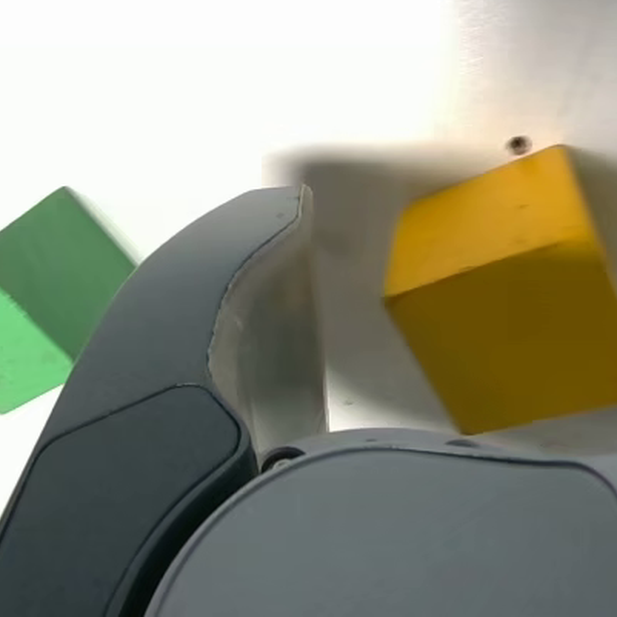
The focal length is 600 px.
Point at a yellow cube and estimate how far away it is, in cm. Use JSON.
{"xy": [503, 302], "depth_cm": 11.1}
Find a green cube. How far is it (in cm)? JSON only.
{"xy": [8, 320], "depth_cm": 14.9}
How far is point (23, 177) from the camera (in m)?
0.175
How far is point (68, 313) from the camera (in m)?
0.156
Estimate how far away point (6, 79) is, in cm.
16.0
